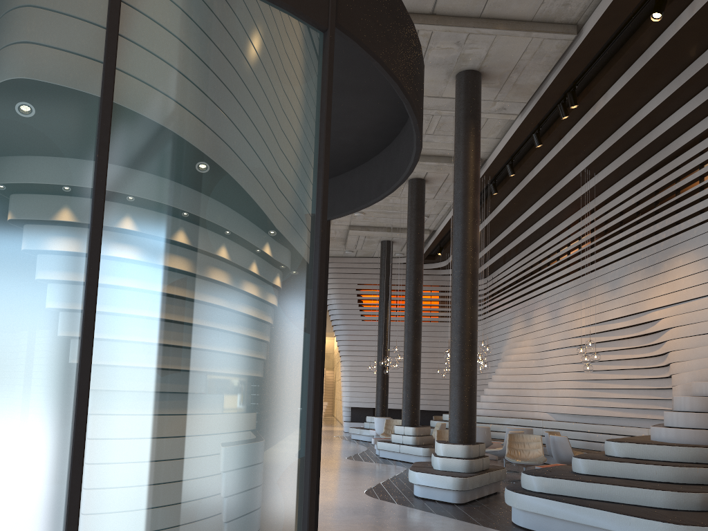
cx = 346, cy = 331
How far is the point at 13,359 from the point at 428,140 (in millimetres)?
11038

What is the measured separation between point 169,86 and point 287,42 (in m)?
0.41

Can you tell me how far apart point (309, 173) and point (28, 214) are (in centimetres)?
76

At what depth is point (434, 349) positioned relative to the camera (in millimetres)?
20901

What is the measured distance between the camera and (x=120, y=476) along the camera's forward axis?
1.40 meters

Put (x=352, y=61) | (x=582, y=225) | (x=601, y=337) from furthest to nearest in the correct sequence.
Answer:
(x=582, y=225), (x=601, y=337), (x=352, y=61)

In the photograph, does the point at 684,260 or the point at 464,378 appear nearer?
the point at 464,378

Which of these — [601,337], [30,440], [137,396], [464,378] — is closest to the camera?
[30,440]

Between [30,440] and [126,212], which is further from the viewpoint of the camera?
[126,212]

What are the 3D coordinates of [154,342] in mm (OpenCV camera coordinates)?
(-460, 27, 1459)

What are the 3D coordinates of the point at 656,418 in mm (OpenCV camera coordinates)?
(5579, 1571, 10987)

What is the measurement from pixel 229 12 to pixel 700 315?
29.0ft

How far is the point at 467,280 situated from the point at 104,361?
24.3 ft

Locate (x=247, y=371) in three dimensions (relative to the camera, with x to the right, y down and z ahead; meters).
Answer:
(-0.26, 0.11, 1.60)

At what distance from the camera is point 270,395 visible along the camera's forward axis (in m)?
1.64

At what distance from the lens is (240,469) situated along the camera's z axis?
1.57 metres

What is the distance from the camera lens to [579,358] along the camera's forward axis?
12.7 m

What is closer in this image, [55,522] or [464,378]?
[55,522]

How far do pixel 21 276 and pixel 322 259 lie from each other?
30.5 inches

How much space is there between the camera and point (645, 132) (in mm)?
9588

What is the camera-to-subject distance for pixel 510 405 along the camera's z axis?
15235mm

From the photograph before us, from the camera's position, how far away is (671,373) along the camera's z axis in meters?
9.41

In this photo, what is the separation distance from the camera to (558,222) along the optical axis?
14.0 m
